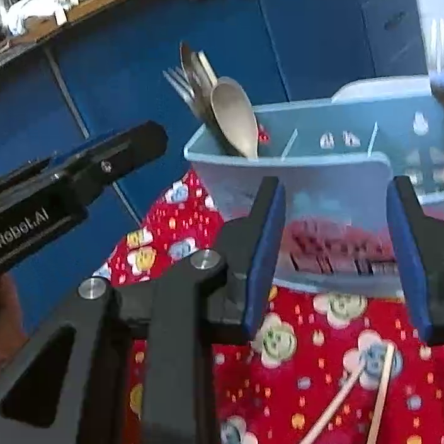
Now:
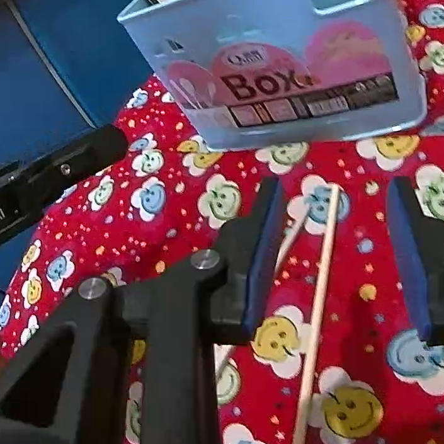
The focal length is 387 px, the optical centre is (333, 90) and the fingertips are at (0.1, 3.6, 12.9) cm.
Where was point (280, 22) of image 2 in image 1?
[362, 203]
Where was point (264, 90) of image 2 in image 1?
[332, 249]
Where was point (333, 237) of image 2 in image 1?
[386, 393]
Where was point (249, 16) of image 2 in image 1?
[331, 191]
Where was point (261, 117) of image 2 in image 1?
[321, 267]
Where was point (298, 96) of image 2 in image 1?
[364, 258]
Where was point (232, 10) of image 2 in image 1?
[315, 183]
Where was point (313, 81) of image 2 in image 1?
[383, 250]
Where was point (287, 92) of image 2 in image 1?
[354, 254]
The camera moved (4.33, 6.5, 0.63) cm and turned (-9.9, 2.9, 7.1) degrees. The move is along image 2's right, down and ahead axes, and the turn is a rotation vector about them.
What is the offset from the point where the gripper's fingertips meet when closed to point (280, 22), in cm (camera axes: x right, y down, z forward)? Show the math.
Same point in image 1: (362, 203)
Lens distortion: small
Without the rotation = (362, 203) rotated by (9.9, -2.9, -7.1) degrees = (351, 130)
Disparity in y = 130 - 22 = 108 px
Pixels from centre = 130 - 90 = 40 px
Depth = (focal length × move down - pixels from centre × move ahead) / disparity = (387 × 6.5 - 40 × 0.63) / 108 = (2515.5 - 25.2) / 108 = 2490.3 / 108 = 23.1 cm
Right of the camera = (x - centre x) × depth / focal length = (280 - 333) × 23.1 / 387 = -3.2 cm
Down from the camera = (y - centre y) × depth / focal length = (22 - 90) × 23.1 / 387 = -4.1 cm
From the fingertips = (right, down, depth) - fingertips = (-3.2, -4.1, 23.1) - (0.1, 3.6, 12.9) = (-3.3, -7.7, 10.2) cm
Between the fingers? no
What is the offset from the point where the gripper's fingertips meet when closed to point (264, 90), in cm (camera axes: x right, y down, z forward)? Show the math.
Same point in image 1: (332, 249)
Lens distortion: too large to triangulate
Depth by eye ≈ 25.7 cm
Right of the camera = (x - centre x) × depth / focal length = (264 - 333) × 25.7 / 387 = -4.6 cm
Down from the camera = (y - centre y) × depth / focal length = (90 - 90) × 25.7 / 387 = 0.0 cm
From the fingertips = (right, down, depth) - fingertips = (-4.6, 0.0, 25.7) - (0.1, 3.6, 12.9) = (-4.7, -3.6, 12.8) cm
Between the fingers? no
